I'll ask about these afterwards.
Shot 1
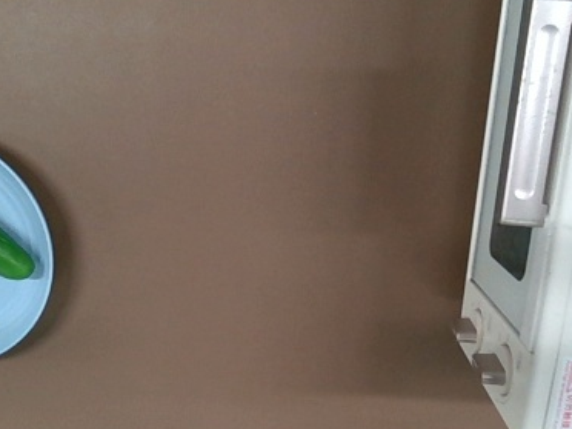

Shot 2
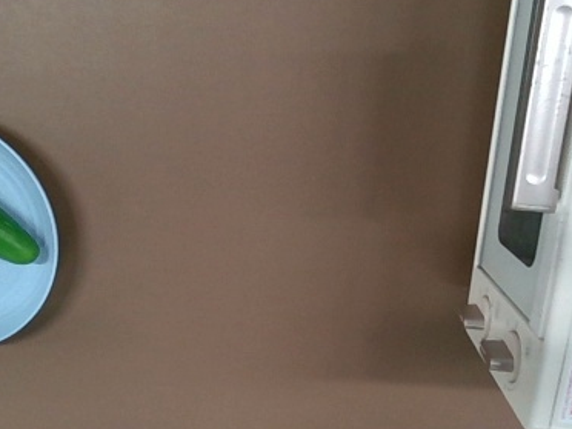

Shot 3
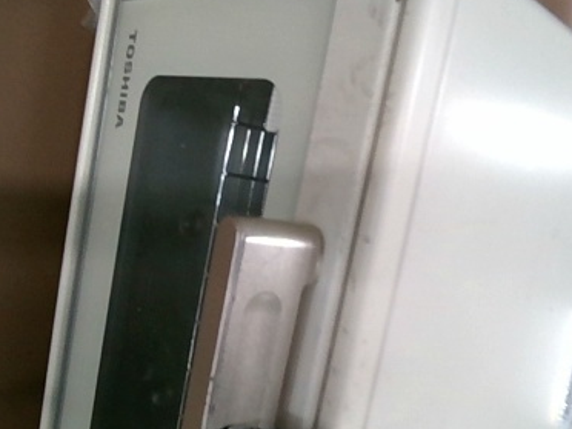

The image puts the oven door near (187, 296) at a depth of 210 millimeters.
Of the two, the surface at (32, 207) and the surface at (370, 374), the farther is the surface at (32, 207).
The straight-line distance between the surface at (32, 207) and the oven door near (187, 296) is 130 millimeters.
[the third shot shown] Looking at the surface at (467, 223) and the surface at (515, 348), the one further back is the surface at (515, 348).
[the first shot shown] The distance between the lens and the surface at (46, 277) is 551 millimeters.
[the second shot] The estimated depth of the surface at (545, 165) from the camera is 344 millimeters.
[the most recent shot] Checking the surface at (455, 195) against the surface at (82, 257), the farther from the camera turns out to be the surface at (82, 257).
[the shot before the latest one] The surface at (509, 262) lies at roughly 433 millimeters from the camera.
